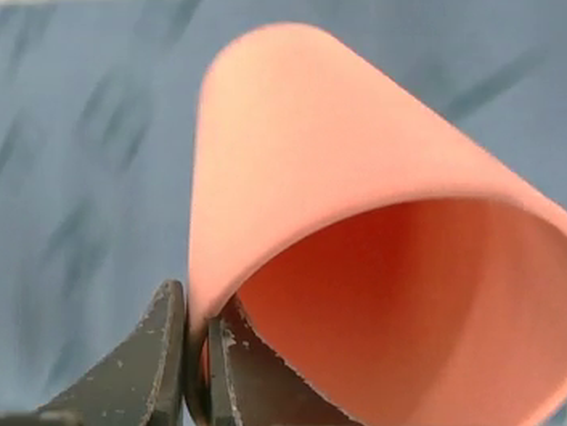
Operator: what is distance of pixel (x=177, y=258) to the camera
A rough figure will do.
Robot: 43cm
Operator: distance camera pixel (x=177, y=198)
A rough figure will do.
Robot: 42cm
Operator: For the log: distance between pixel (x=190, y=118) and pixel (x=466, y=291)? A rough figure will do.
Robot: 28cm
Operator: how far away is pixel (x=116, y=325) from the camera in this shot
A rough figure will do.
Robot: 46cm
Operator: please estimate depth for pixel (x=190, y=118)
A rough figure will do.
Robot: 41cm
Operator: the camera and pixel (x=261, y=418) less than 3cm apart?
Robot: no
